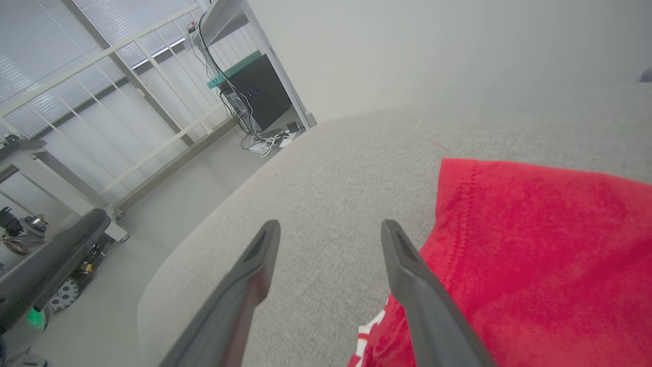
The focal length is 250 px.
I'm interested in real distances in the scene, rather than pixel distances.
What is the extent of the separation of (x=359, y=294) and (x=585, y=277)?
11.9 cm

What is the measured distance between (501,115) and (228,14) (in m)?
1.47

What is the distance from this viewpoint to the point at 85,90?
6.586 ft

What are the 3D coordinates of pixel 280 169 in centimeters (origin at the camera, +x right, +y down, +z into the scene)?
(-7.9, -6.1, 44.0)

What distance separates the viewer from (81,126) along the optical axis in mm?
2060

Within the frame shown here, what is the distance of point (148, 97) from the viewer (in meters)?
2.27

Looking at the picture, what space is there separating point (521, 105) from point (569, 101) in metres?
0.04

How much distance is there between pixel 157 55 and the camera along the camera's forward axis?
7.262 feet

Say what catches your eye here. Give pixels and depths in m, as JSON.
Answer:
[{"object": "garment", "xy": [535, 244], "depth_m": 0.102}]

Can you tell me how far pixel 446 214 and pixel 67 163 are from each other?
2.86 meters

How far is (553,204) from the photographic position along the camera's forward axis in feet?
0.33

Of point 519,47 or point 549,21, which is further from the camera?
point 519,47

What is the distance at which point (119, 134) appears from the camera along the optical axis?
224.4 centimetres

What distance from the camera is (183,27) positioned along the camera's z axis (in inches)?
87.91

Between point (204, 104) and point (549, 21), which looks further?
point (204, 104)

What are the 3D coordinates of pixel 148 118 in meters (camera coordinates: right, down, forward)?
(-1.658, -0.806, 2.333)

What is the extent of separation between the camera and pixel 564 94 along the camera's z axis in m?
0.24

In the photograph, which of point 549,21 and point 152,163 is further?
point 152,163
